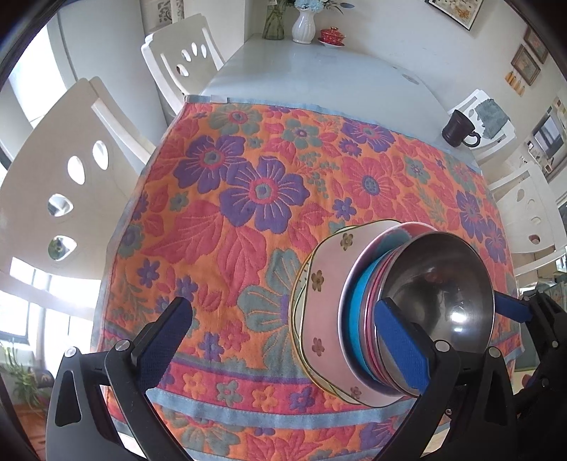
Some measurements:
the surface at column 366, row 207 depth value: 271 mm
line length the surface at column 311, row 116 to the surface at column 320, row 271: 293 mm
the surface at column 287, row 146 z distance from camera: 299 mm
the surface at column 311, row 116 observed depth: 343 mm
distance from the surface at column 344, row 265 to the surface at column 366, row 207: 115 mm
